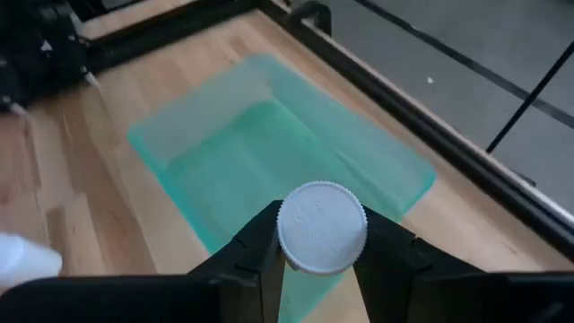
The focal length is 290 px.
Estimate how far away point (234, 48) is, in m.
0.49
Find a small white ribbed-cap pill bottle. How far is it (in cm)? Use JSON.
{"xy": [322, 227], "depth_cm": 8.6}
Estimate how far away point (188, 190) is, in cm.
33.4
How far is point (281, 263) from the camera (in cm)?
8.7
